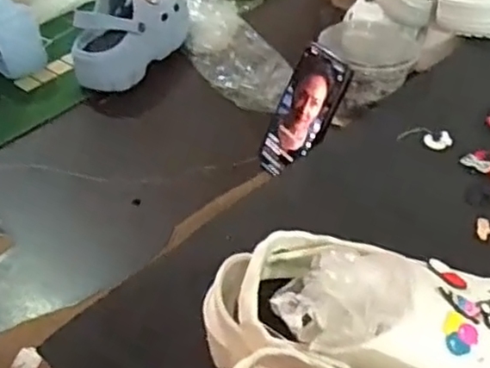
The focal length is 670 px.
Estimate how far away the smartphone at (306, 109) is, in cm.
79.7
